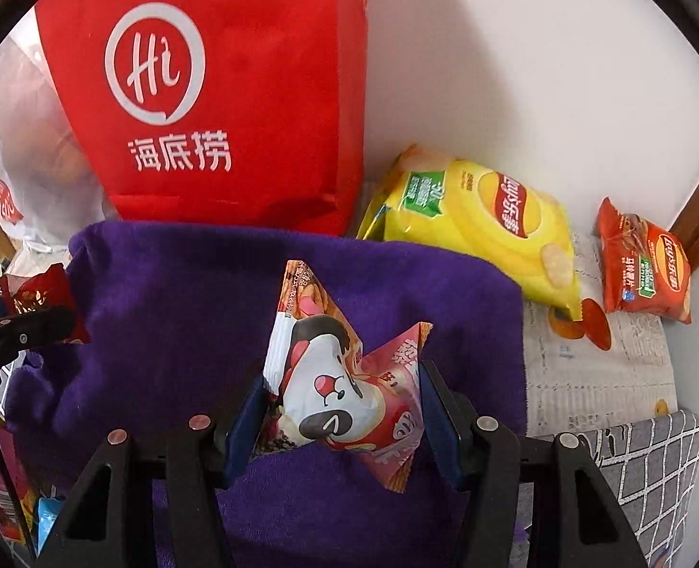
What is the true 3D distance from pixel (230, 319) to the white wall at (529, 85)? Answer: The direct distance between pixel (230, 319) and the white wall at (529, 85) works out to 30.0 cm.
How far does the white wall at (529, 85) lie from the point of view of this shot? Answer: As far as I can tell, the white wall at (529, 85) is 17.2 cm from the camera.
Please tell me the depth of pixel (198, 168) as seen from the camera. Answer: The image puts pixel (198, 168) at a depth of 16.3 cm.
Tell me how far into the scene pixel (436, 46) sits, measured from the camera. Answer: Pixel (436, 46) lies at roughly 16.8 cm from the camera.
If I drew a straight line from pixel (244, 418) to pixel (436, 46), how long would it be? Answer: The distance from pixel (244, 418) to pixel (436, 46) is 26.3 cm.
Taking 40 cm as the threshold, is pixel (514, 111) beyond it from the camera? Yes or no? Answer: no
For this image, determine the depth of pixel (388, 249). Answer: The camera sees pixel (388, 249) at a depth of 18.0 cm.
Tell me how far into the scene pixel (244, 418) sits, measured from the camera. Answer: Pixel (244, 418) sits 7.5 cm from the camera.
